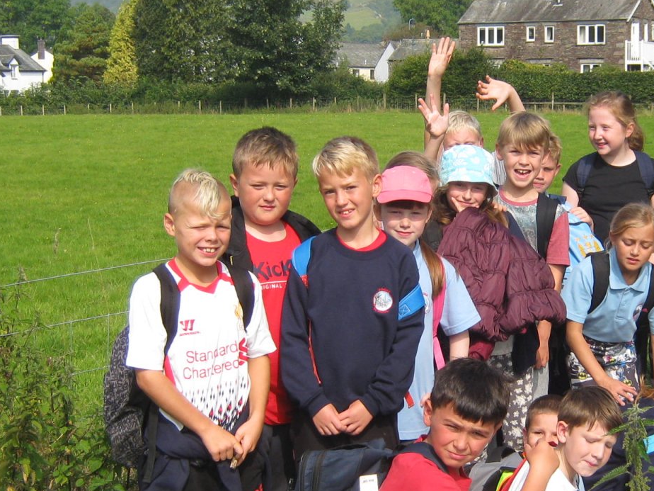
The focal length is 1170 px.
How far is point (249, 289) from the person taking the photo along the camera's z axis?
428 centimetres

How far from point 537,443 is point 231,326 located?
1179mm

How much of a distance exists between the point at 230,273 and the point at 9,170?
26.2 meters

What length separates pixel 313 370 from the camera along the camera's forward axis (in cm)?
432

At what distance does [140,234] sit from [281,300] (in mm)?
14791

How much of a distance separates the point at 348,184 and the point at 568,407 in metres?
1.19

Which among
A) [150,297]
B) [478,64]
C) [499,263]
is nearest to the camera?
[150,297]

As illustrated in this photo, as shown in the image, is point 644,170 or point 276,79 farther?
point 276,79

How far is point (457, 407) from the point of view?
372 centimetres

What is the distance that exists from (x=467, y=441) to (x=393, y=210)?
4.07 feet

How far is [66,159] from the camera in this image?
3217 centimetres

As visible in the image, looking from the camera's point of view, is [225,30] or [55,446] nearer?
[55,446]

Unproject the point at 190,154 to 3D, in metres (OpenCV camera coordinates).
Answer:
(-3.85, -2.60, 34.26)

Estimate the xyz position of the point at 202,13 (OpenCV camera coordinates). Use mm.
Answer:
(-8119, -15340, 79726)

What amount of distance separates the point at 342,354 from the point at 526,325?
1.06 m

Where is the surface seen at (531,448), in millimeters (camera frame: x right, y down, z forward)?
(747, 746, 4210)

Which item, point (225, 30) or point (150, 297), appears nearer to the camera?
point (150, 297)

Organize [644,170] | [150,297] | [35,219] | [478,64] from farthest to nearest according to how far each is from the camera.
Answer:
1. [478,64]
2. [35,219]
3. [644,170]
4. [150,297]

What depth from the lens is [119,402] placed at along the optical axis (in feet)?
13.3

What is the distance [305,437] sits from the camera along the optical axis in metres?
4.44

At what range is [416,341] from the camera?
4386mm

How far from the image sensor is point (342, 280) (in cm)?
435

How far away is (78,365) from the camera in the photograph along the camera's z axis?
958 centimetres
